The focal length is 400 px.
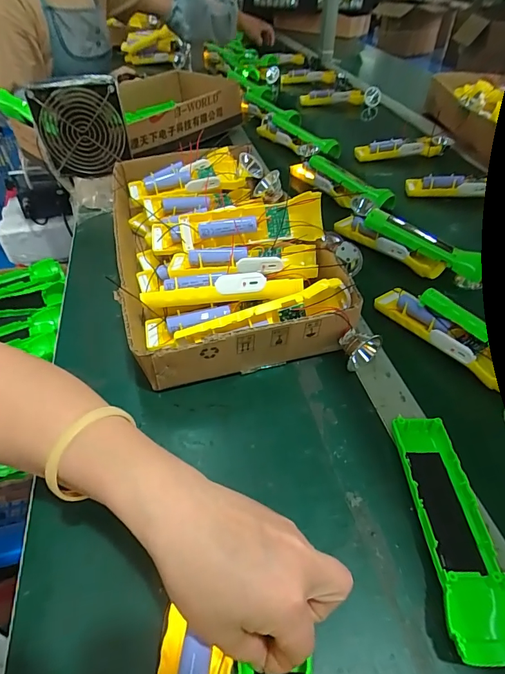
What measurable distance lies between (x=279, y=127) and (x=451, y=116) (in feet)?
1.204

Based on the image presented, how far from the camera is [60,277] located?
69.4 centimetres

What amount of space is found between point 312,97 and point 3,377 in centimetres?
105.2

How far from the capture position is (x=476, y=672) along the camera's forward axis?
0.240 meters

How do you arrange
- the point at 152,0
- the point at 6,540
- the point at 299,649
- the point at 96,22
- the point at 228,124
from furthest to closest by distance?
1. the point at 152,0
2. the point at 96,22
3. the point at 228,124
4. the point at 6,540
5. the point at 299,649

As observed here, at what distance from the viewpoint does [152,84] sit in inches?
35.67

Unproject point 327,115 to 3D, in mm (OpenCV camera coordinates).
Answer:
(199, -588, 1068)

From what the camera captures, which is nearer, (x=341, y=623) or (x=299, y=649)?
(x=299, y=649)

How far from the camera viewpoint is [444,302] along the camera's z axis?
0.414 metres

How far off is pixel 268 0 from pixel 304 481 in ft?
7.077

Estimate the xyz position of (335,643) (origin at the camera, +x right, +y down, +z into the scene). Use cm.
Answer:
(5.2, 19.1, 25.2)

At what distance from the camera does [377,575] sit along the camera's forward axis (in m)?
0.278

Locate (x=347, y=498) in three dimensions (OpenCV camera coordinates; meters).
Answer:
(0.074, 0.126, 0.316)

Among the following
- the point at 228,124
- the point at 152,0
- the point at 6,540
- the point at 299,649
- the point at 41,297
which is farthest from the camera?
the point at 152,0

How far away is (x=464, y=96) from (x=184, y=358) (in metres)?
0.951

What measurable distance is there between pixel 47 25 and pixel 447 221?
984 mm

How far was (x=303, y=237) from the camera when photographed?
0.456 metres

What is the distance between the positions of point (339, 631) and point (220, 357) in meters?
0.219

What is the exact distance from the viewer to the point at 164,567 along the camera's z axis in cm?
19.9

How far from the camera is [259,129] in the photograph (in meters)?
0.887

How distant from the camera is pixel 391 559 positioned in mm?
285

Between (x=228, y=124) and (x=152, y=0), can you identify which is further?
(x=152, y=0)

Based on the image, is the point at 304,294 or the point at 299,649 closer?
the point at 299,649
